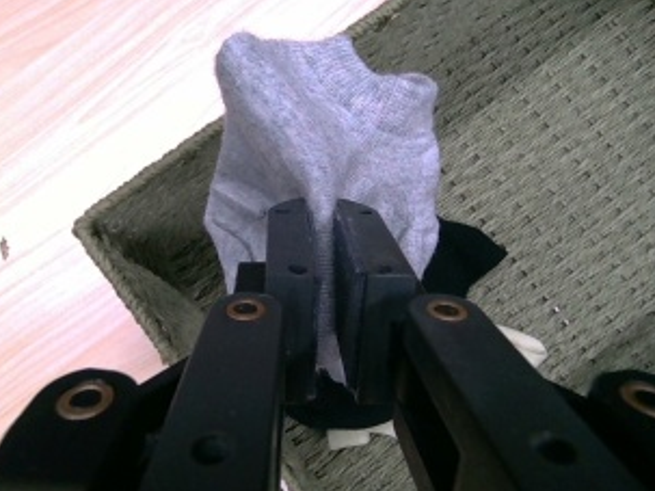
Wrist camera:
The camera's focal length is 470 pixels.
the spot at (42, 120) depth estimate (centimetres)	31.4
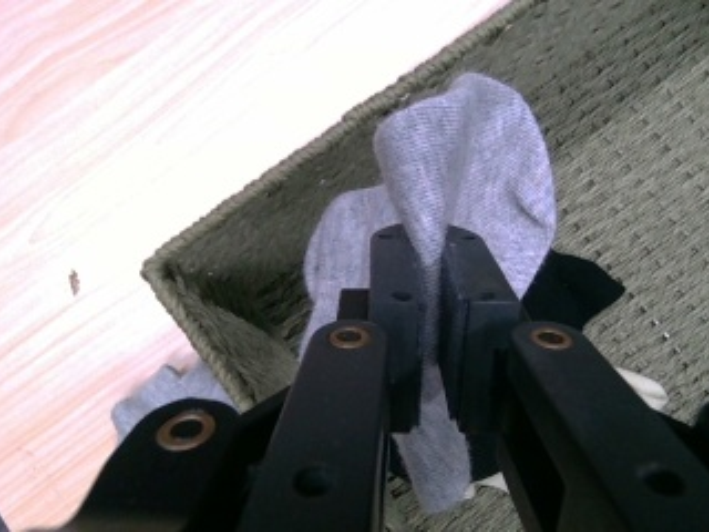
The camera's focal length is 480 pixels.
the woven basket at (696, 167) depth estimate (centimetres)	27.8
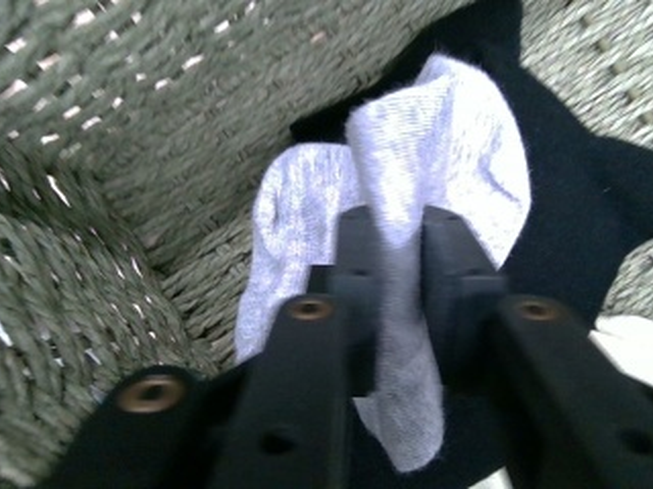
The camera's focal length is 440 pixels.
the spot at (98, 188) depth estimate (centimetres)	16.4
